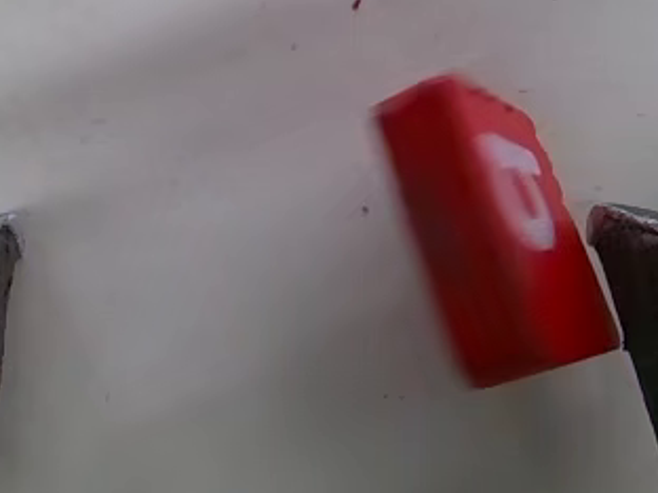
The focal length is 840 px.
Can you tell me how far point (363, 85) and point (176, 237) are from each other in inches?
1.25

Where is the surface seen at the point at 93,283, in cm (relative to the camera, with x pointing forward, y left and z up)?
(9.9, 2.8, -0.4)

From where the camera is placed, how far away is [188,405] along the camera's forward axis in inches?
3.83

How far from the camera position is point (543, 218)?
0.100 metres

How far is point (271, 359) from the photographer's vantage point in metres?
0.099

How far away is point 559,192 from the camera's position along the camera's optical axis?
0.349 ft

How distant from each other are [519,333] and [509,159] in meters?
0.020

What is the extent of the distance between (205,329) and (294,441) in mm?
16

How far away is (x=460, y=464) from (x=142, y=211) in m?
0.048

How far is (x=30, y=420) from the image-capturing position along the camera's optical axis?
94mm

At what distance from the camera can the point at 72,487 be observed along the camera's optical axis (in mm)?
93

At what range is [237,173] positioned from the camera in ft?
0.344

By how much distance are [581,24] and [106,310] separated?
0.244 ft

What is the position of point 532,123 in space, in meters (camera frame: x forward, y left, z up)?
(0.110, -0.026, 0.016)

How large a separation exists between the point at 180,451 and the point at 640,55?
0.263 feet

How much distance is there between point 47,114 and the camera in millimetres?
103

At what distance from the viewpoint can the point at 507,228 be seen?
97mm

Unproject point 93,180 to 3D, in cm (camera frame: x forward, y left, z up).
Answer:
(10.2, 3.0, 0.8)
